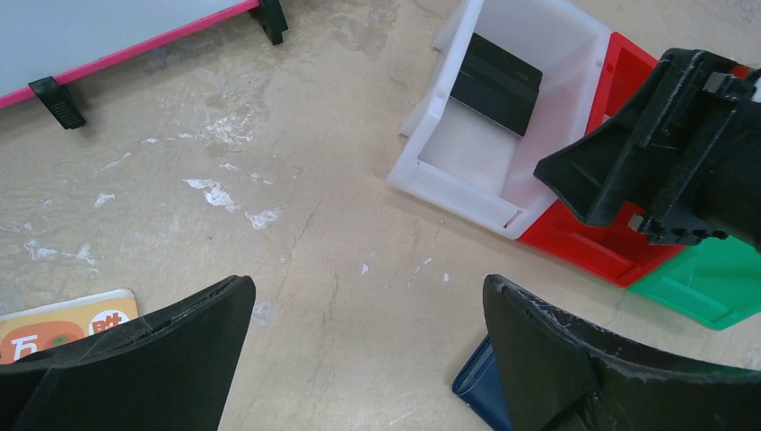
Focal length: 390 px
Query: Tell me which way, left or right, the TCP should go for the white bin at column 466, row 163. Answer in a sentence.
Result: Pretty sure it's right.
Query: How far is the wallet at column 476, row 386 from where the fingertips are? Tell me briefly.
Result: About 21.5cm.
Query: With 10cm more along my pointing direction, would I still be short of the white bin at column 466, row 163? Answer yes or no.
Result: Yes.
